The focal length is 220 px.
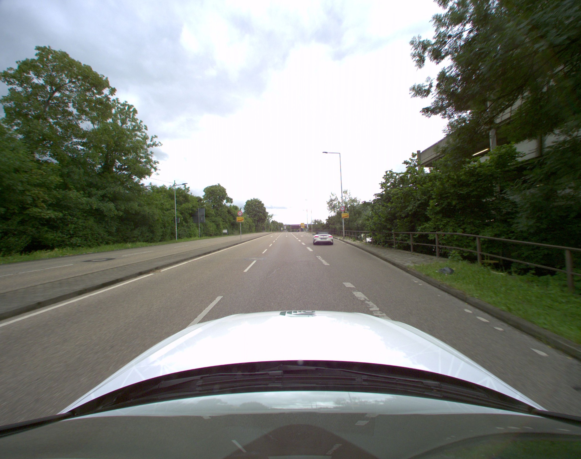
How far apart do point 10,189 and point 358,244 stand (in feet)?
70.4

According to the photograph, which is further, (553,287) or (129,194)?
(129,194)

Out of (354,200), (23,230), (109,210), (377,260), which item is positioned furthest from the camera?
(354,200)

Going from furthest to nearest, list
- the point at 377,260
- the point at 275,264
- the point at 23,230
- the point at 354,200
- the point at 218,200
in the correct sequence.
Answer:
the point at 218,200, the point at 354,200, the point at 23,230, the point at 377,260, the point at 275,264

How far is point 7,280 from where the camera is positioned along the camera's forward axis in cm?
672

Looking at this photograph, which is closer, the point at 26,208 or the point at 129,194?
the point at 26,208

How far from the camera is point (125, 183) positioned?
63.1ft

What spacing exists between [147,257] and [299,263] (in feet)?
29.8

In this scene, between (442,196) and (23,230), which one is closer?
(442,196)

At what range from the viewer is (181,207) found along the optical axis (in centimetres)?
3249

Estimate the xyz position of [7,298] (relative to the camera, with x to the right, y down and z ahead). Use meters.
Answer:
(-6.06, 1.46, 4.59)

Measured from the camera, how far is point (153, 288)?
5739mm

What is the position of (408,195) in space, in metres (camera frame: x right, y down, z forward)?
(6.21, -1.73, 11.79)

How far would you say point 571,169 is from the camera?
17.9 ft

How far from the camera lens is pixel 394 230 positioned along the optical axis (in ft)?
42.4

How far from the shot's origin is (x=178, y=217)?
32.3 metres

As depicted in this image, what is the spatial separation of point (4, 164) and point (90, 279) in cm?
1048

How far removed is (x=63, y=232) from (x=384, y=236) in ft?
70.7

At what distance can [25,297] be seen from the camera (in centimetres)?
469

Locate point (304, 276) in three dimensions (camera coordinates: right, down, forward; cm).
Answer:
(33, 151, 688)

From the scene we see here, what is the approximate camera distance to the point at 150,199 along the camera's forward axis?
27157 mm

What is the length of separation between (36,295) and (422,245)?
1478cm

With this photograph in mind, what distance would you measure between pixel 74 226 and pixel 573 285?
2436 cm
